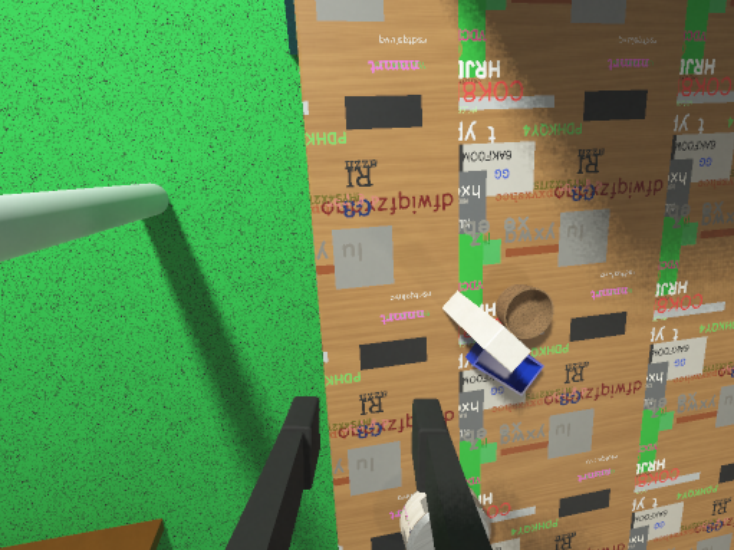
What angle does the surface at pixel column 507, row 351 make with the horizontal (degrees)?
0 deg.
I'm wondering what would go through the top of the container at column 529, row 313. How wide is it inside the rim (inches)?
1.8 inches.
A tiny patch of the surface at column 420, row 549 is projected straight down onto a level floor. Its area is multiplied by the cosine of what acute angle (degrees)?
2 deg.
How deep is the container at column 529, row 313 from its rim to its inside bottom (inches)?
0.6 inches.
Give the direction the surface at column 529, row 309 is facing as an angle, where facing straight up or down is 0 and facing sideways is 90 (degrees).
1 deg.
